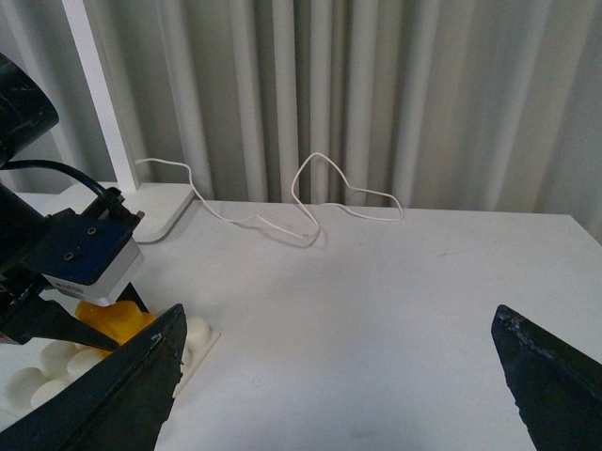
Operator: Of the two, the spot at pixel (387,256) and the spot at pixel (564,403), which is closest to the camera? Use a full sentence.
Robot: Comparing how far the spot at pixel (387,256) and the spot at pixel (564,403) are from the camera, the nearer is the spot at pixel (564,403).
Operator: How much further from the lens than the spot at pixel (541,412) is the spot at pixel (215,262)? Measure in centimetres. Use a full sentence.
Robot: Compared with the spot at pixel (541,412), the spot at pixel (215,262) is farther from the lens by 38.4 cm.
Operator: how far away is the spot at pixel (27,321) from the camera in this shot
Measure in centimetres. Use a full sentence.
Robot: Looking through the camera, the spot at pixel (27,321) is about 22.9 cm away.
Operator: The spot at pixel (587,321) is how far from the camera? Measure in centimetres. Use a full sentence.
Robot: In camera coordinates, the spot at pixel (587,321) has a depth of 37.0 cm.
